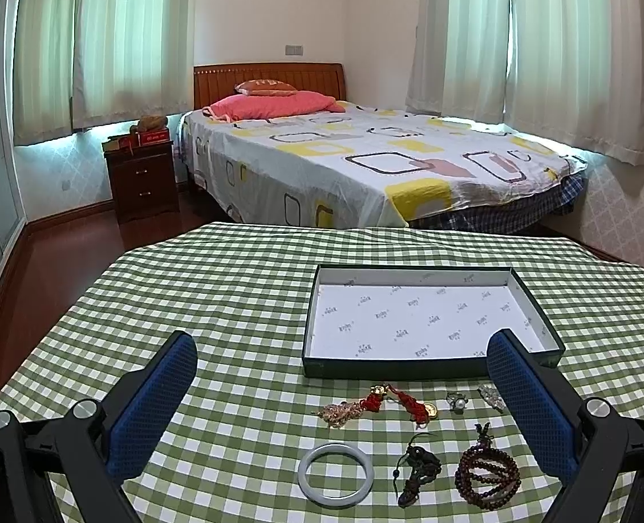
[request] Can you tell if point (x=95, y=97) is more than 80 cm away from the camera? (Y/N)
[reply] Y
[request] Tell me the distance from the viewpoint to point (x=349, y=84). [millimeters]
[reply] 2866
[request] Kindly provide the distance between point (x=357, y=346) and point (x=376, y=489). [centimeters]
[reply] 20.0
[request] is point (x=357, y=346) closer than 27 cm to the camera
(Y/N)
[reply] N
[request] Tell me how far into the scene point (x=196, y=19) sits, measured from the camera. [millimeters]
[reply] 2033
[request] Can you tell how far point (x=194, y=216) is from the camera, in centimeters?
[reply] 214.1
